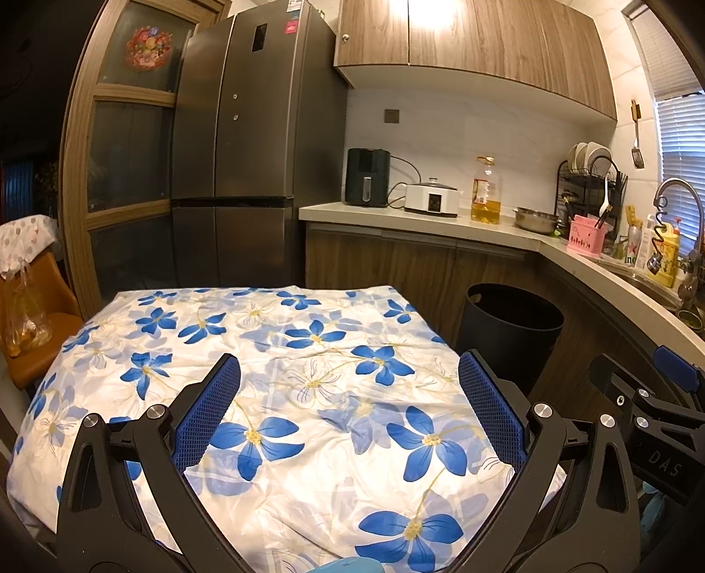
Find the distance between the point at (343, 115) and the camera. In mm, please.
=> About 1338mm.
If I'm looking through this camera, how far away is the point at (272, 81)? In mm, please.
=> About 786mm.
Estimate the distance between the camera and the point at (174, 232). In mm, please.
=> About 1158mm.
Give me the depth of the point at (156, 203). In mm, please.
=> About 1068mm.
Less than 2800mm between the lens and the point at (466, 174)? (Y/N)
=> Y.
